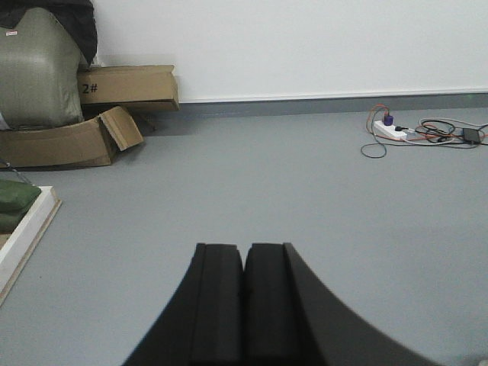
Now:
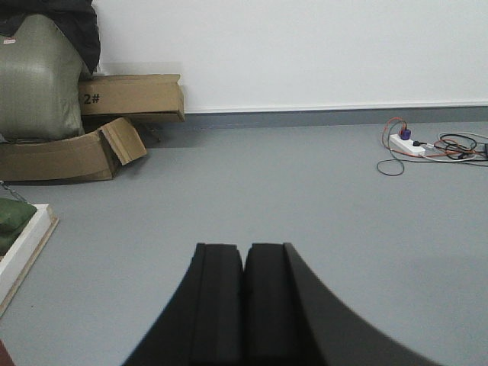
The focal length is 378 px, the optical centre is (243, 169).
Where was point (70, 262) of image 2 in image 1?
[75, 238]
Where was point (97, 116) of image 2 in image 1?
[96, 105]
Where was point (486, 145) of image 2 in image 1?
[463, 129]
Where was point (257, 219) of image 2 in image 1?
[249, 198]
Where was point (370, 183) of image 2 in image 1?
[354, 165]
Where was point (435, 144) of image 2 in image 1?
[416, 129]
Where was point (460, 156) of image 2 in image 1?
[439, 140]
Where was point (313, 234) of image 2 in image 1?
[301, 210]
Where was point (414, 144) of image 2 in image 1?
[396, 129]
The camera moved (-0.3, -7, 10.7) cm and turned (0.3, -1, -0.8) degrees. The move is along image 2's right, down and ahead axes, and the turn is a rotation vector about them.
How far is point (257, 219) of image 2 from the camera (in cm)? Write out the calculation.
Same point in image 1: (249, 198)
Lens distortion: small
Corrected for the turn = (249, 198) rotated by (-0.3, 1, 0.8) degrees = (255, 200)
Shift in y = 200 - 219 = -19 px
Pixels from centre = 200 - 169 = 31 px
Depth = (focal length × move down - pixels from centre × move ahead) / shift = (378 × (-7) - 31 × 10.7) / (-19) = (-2646 - 331.7) / (-19) = -2977.7 / (-19) = 156.7 cm
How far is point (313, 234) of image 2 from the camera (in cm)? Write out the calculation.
Same point in image 1: (301, 210)
Lens distortion: small
Corrected for the turn = (301, 210) rotated by (-0.3, 1, 0.8) degrees = (307, 213)
Shift in y = 213 - 234 = -21 px
Pixels from centre = 213 - 169 = 44 px
Depth = (focal length × move down - pixels from centre × move ahead) / shift = (378 × (-7) - 44 × 10.7) / (-21) = (-2646 - 470.8) / (-21) = -3116.8 / (-21) = 148.4 cm
